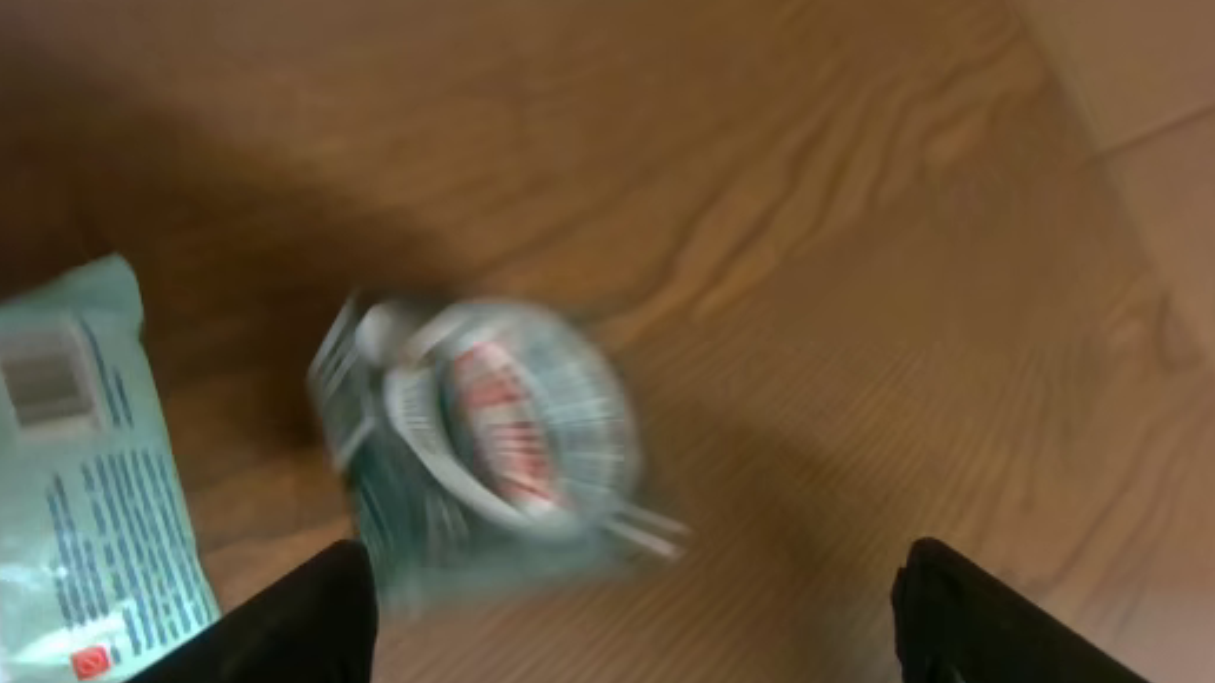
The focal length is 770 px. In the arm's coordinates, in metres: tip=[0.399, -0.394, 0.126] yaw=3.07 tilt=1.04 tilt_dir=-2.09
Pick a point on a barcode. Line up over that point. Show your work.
Barcode: pixel (41, 361)
Spot straight below the gripper: (320, 619)
Offset right in the image ~ -0.070 m
Offset up in the image ~ 0.044 m
Image right, in the arm's axes = (cos(yaw), sin(yaw)) = (cos(3.07), sin(3.07)) = (-0.997, 0.072)
Image up, in the arm's axes = (-sin(yaw), cos(yaw)) = (-0.072, -0.997)
Move = offset right * image right + offset up * image up = -0.070 * (-0.997, 0.072) + 0.044 * (-0.072, -0.997) = (0.067, -0.049) m
Goal = tip + move = (0.399, -0.394) + (0.067, -0.049) = (0.466, -0.443) m
Length of the move = sqrt(0.067**2 + (-0.049)**2) = 0.083 m
Lined up before the move (within 0.02 m)? 0.083 >= 0.02, so no
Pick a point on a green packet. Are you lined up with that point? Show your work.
Green packet: pixel (41, 592)
Spot straight below the gripper: (320, 619)
Offset right in the image ~ -0.058 m
Offset up in the image ~ 0.002 m
Image right, in the arm's axes = (cos(yaw), sin(yaw)) = (cos(3.07), sin(3.07)) = (-0.997, 0.072)
Image up, in the arm's axes = (-sin(yaw), cos(yaw)) = (-0.072, -0.997)
Move = offset right * image right + offset up * image up = -0.058 * (-0.997, 0.072) + 0.002 * (-0.072, -0.997) = (0.058, -0.006) m
Goal = tip + move = (0.399, -0.394) + (0.058, -0.006) = (0.457, -0.400) m
Length of the move = sqrt(0.058**2 + (-0.006)**2) = 0.058 m
Lined up (within 0.02 m)? 0.058 >= 0.02, so no
